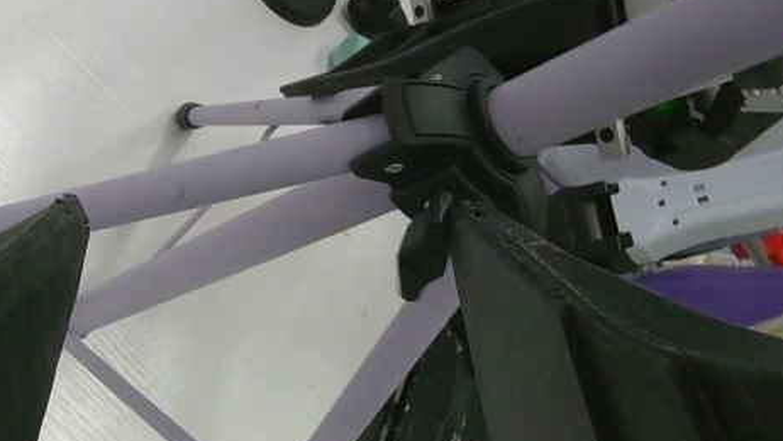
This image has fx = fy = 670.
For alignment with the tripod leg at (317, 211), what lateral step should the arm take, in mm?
right by 13 mm
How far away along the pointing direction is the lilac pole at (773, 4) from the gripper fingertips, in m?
0.019 m
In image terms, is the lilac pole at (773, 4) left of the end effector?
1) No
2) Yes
1
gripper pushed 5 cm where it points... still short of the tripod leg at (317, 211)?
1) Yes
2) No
2
